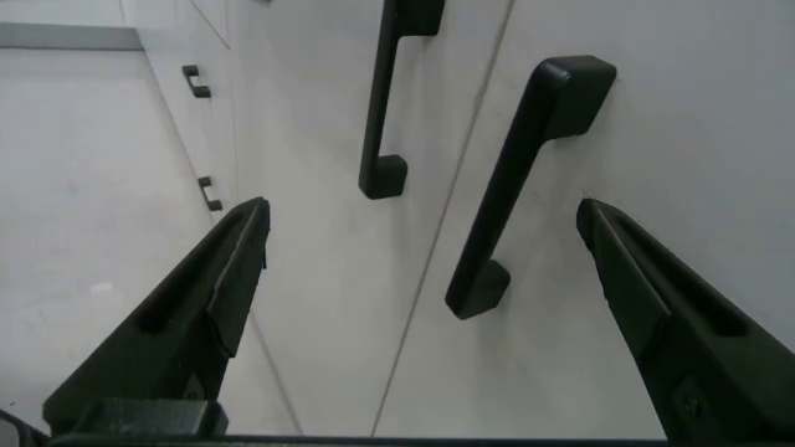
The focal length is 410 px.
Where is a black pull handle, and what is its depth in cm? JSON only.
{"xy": [569, 82], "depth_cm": 10.9}
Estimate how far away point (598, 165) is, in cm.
12.7
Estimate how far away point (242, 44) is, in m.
0.434
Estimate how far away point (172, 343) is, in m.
0.072
